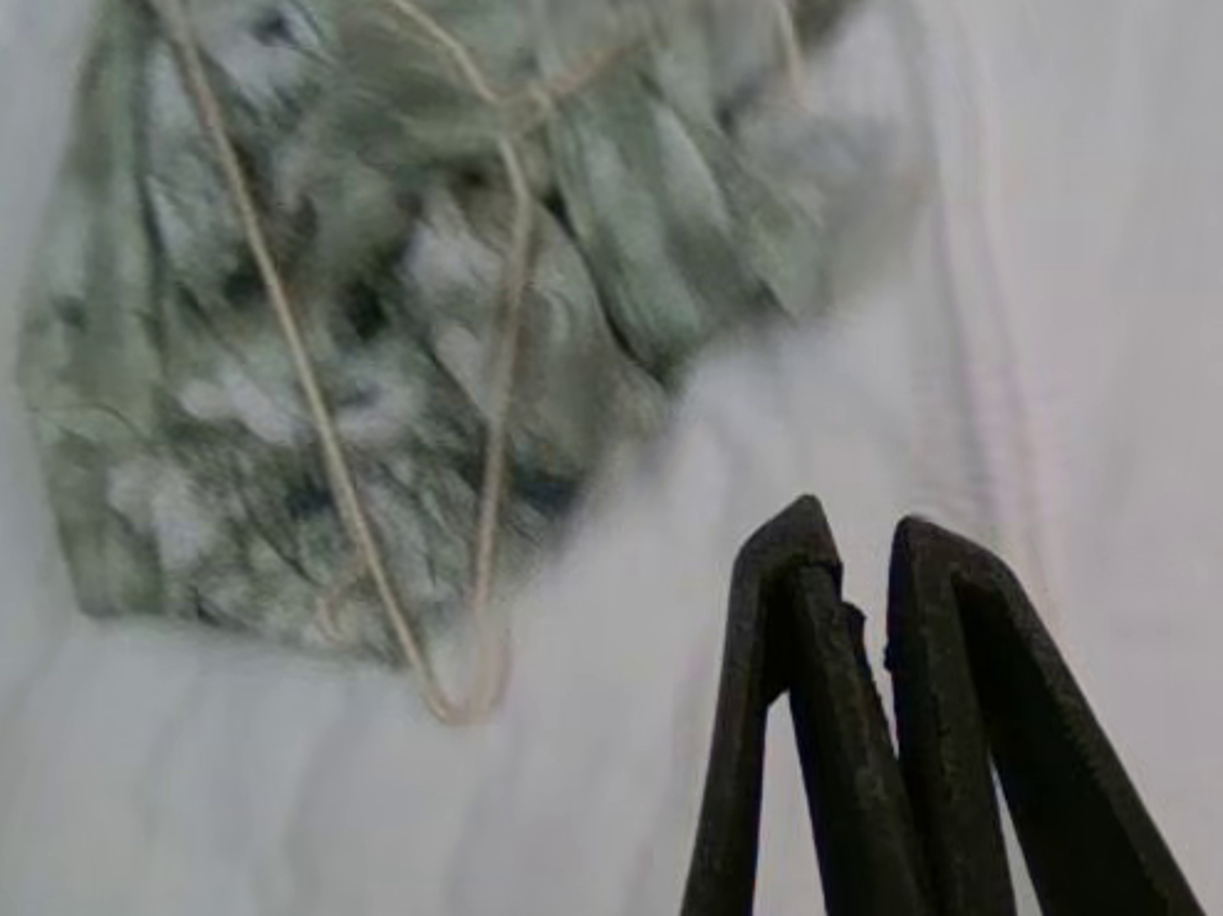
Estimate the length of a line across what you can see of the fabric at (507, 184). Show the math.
Real span: about 33.3 cm
Endpoints: (70, 149), (877, 214)
Span in pixels = sqrt((877 - 70)^2 + (214 - 149)^2) = 810 px
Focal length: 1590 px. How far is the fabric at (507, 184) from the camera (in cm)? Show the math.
Depth = focal length * real span / span in pixels = 1590 * 33.3 / 810 = 65.4 cm
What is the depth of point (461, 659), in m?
0.574
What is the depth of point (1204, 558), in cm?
53.5
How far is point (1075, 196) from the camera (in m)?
0.588
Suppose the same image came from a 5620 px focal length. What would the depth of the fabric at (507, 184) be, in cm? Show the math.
Depth = focal length * real span / span in pixels = 5620 * 33.3 / 810 = 231.0 cm
